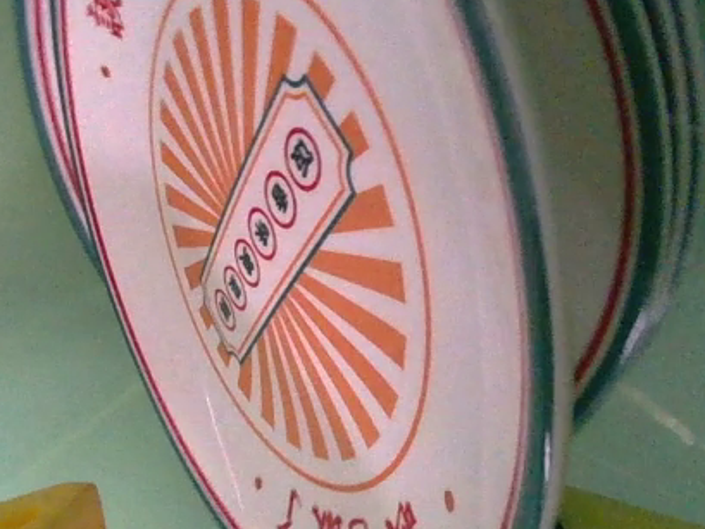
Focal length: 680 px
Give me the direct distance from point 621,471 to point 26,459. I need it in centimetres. 19.6 centimetres
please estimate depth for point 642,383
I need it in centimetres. 17.0 centimetres
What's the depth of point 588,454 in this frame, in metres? 0.189 metres
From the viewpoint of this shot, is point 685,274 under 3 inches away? No
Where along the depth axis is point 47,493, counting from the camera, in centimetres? 8.2 centimetres
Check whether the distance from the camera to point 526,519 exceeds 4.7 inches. No
